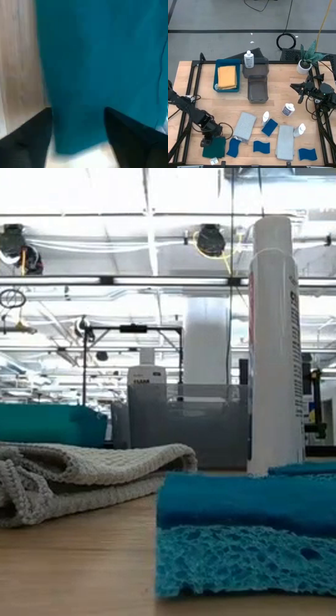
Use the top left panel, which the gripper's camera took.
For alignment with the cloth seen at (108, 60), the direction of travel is right.
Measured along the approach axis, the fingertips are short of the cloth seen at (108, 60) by 18 mm.
